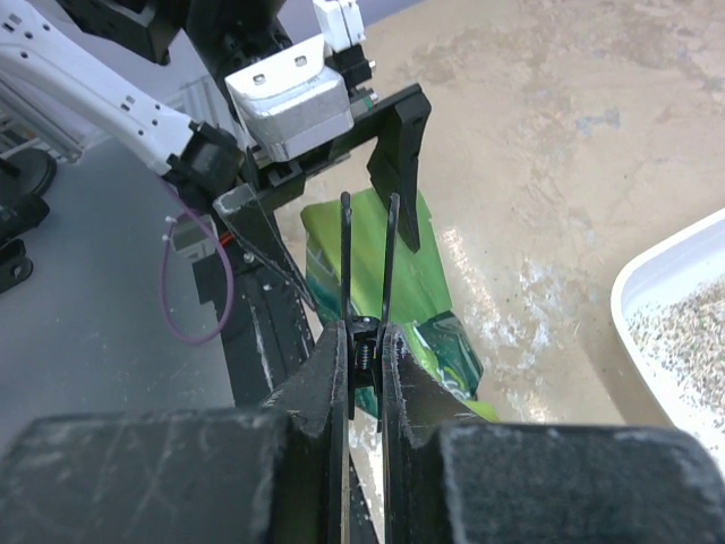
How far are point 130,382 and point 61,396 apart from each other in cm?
10.2

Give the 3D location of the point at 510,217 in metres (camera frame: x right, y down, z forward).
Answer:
(0.169, -0.075, 0.541)

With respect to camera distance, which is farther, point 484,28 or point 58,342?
point 484,28

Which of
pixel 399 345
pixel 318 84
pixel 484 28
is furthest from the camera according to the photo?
pixel 484 28

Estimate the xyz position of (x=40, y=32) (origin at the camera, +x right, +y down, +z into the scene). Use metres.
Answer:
(-0.303, -0.225, 0.403)

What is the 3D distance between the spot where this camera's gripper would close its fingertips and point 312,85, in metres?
0.105

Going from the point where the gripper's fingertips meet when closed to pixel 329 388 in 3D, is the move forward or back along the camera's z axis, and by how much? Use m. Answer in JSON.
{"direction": "back", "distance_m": 0.060}

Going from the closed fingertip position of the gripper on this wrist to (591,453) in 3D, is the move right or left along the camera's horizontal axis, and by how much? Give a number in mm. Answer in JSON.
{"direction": "right", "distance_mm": 17}

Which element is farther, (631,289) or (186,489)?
(631,289)

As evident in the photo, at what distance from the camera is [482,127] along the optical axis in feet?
1.967

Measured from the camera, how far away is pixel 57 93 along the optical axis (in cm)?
42.8

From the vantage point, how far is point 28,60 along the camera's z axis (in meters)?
0.400

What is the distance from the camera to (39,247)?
0.681 m

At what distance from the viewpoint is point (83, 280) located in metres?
0.638

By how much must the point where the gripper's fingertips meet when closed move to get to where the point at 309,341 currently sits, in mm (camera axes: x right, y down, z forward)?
(-72, 57, 384)

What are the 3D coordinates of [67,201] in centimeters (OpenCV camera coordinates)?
(-48.8, -12.5, 70.7)

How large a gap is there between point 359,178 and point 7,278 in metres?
0.548

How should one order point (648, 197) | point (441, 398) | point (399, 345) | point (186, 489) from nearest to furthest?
point (186, 489)
point (441, 398)
point (399, 345)
point (648, 197)

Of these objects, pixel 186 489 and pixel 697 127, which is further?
pixel 697 127

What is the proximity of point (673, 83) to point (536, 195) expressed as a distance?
23.7 centimetres

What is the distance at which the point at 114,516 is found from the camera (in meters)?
0.030

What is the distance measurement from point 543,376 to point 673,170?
294 mm

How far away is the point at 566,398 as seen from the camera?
0.451 m

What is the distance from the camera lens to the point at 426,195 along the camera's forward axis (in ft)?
1.894

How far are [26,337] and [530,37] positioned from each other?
0.840 meters

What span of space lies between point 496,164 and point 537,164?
0.050 m

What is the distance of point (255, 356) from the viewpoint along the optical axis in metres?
0.537
